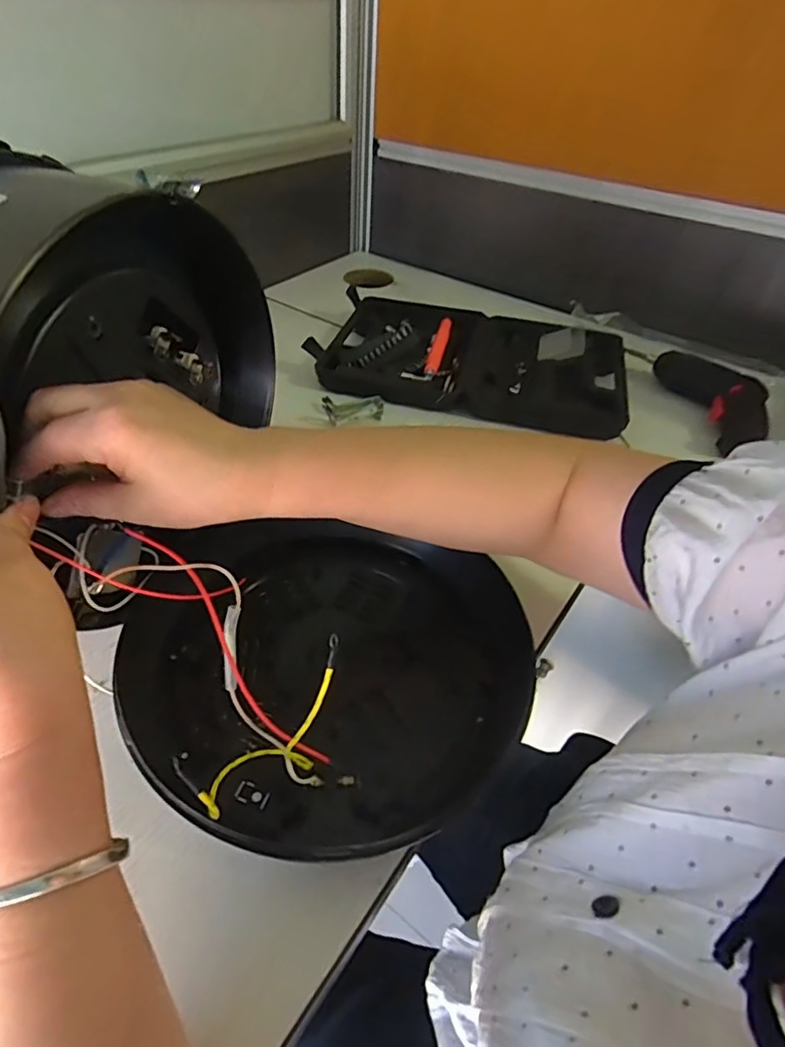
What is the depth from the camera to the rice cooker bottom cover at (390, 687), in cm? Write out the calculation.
Edge pixels: (111, 690), (535, 690)
Actual size parallel to the image plane ~ 27.9 cm
Apparent size = 535 - 111 = 424 px
Focal length ~ 550 px
Distance from the camera = focal length * actual size / apparent size = 550 * 27.9 / 424 = 36.2 cm
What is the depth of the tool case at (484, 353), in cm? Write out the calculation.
Edge pixels: (301, 345), (629, 403)
Actual size parallel to the image plane ~ 39.2 cm
Apparent size = sqrt((629 - 301)**2 + (403 - 345)**2) = 333 px
Distance from the camera = focal length * actual size / apparent size = 550 * 39.2 / 333 = 64.7 cm
